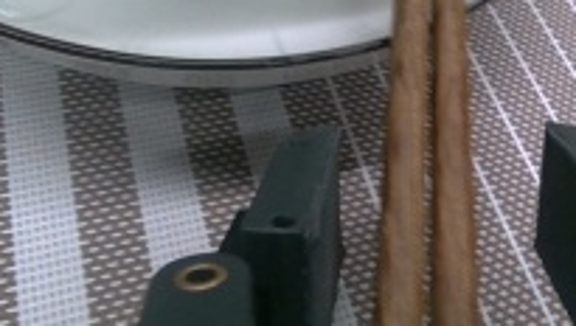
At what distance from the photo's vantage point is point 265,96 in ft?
0.461

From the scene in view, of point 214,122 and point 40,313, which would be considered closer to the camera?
point 40,313

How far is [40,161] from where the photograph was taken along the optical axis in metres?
0.130

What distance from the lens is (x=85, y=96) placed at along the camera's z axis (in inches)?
5.42

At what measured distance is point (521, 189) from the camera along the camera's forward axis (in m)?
0.132

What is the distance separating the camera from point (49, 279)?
4.63 inches

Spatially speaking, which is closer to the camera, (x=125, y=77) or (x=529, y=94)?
(x=125, y=77)

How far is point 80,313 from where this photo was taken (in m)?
0.115

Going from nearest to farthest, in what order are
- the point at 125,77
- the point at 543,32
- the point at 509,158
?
the point at 125,77 → the point at 509,158 → the point at 543,32

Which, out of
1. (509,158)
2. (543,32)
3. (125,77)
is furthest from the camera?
(543,32)

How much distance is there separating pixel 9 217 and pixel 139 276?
0.027 m

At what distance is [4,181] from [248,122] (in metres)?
0.048

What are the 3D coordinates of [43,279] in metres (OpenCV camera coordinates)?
(-0.043, 0.021, 0.118)

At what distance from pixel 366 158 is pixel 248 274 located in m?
0.070

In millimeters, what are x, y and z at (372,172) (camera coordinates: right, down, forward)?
(19, 2, 131)

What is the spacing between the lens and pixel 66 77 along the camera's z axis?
0.460 ft

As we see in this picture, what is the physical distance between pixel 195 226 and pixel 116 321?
0.022 metres

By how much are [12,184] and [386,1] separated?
90 mm

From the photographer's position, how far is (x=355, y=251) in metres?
0.123

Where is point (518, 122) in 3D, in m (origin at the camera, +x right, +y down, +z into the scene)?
(0.056, -0.010, 0.141)

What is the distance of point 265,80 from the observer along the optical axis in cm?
11.3

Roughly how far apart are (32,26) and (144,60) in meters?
0.038

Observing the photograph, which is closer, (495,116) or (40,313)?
(40,313)
